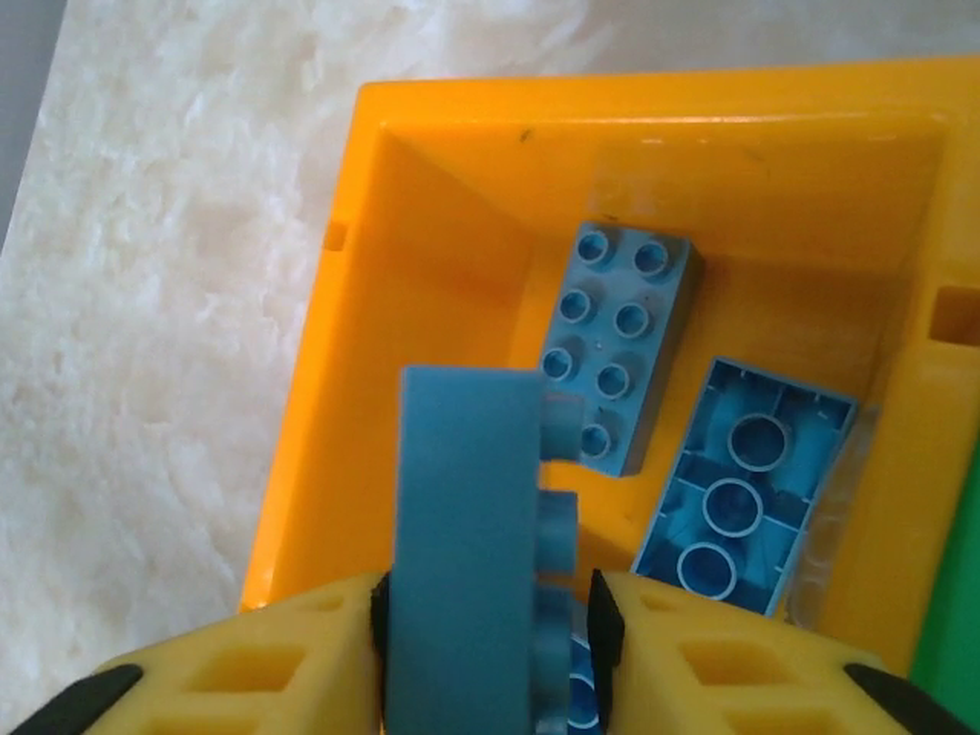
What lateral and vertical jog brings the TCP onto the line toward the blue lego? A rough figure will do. Left 0 centimetres and up 2 centimetres
